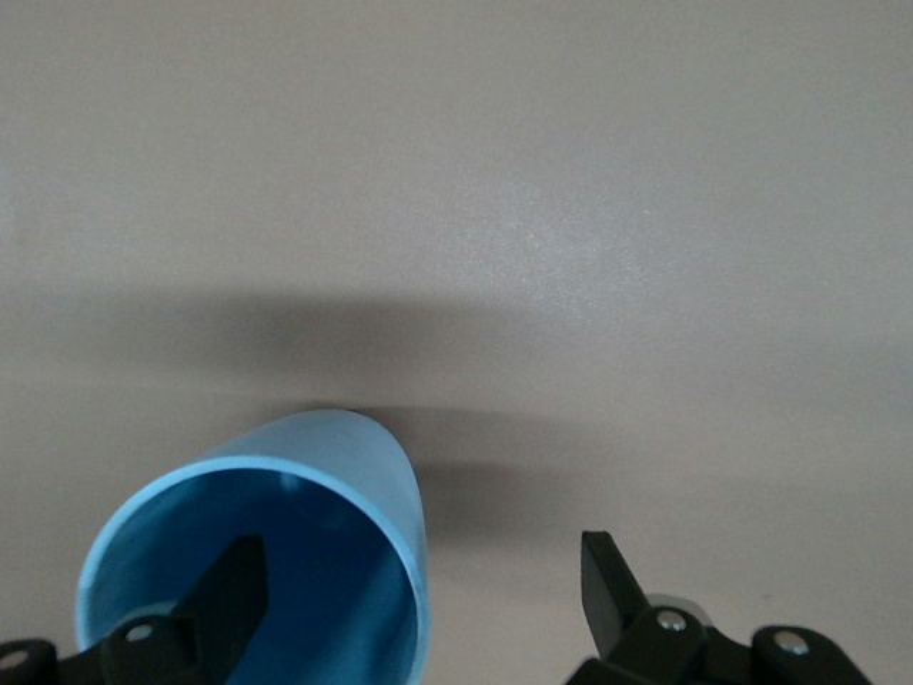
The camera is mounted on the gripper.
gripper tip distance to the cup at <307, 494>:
8 cm
